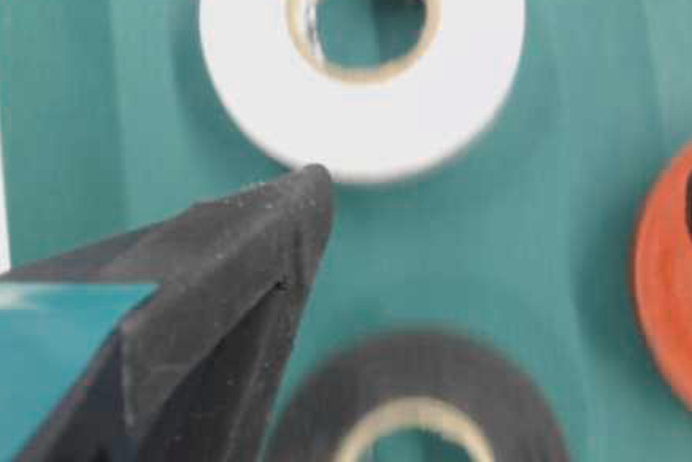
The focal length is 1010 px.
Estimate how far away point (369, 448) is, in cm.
24.2
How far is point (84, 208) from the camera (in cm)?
24.9
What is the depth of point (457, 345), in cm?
22.6
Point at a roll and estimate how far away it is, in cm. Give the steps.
Location: (438, 383)
Edge pixels: (285, 410), (552, 412)
Size in the image = √((552 - 285)² + (412 - 410)²) = 267 px
Actual size ≈ 6.0 cm
Distance from the camera = focal length × actual size / size in the image = 1010 × 6.0 / 267 = 22.7 cm
